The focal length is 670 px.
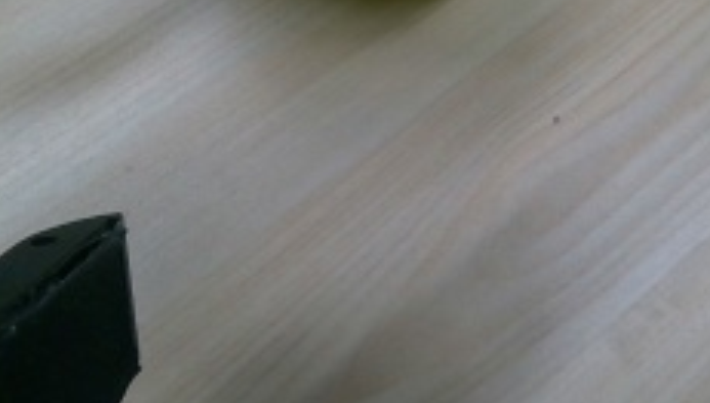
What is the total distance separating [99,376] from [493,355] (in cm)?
8.5

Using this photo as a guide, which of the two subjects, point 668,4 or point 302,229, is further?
point 668,4

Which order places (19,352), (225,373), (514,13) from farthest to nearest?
(514,13), (225,373), (19,352)

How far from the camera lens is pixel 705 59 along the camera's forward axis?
6.36 inches

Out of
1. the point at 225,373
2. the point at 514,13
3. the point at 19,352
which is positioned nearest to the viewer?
the point at 19,352

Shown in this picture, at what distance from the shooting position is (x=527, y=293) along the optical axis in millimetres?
145

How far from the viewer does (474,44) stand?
6.09 inches

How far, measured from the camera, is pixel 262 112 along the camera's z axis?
14.6 cm

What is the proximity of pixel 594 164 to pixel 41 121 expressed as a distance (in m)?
0.121

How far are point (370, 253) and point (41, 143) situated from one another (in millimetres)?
71

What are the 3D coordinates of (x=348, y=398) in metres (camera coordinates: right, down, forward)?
(-0.001, 0.040, 0.137)

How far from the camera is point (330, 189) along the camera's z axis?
145mm

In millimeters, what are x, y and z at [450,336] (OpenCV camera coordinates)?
(20, 29, 141)

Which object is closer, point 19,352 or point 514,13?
point 19,352

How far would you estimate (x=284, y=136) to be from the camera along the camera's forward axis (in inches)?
5.73

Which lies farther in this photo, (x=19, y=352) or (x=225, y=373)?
(x=225, y=373)

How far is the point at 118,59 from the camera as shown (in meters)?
0.145

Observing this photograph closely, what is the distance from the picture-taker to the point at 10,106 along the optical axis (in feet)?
0.460

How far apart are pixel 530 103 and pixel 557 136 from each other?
0.010 meters

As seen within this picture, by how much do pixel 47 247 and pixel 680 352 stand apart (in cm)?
13.2

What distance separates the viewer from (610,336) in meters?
0.146

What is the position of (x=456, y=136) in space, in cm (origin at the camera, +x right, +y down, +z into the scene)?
(2.3, -1.5, 15.0)
